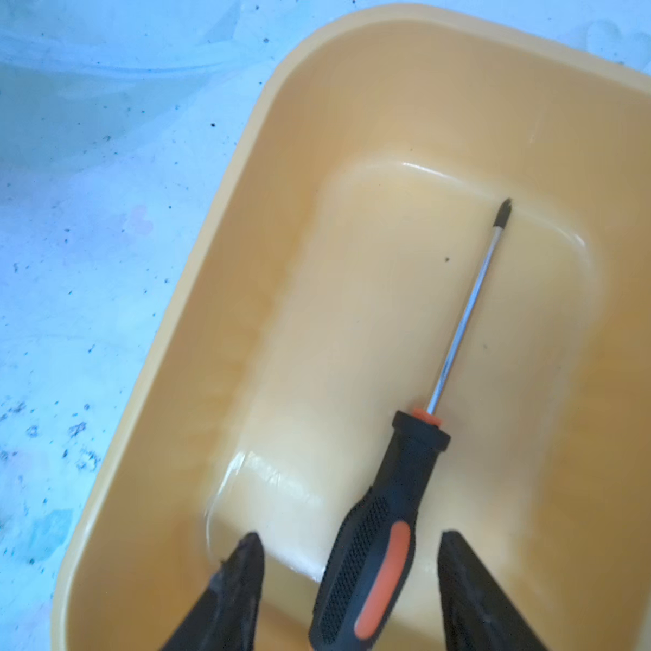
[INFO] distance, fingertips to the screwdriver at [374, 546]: 5.3 cm
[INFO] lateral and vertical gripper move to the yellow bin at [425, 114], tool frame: right: 2.9 cm, up: 9.7 cm
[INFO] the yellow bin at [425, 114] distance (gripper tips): 15.4 cm
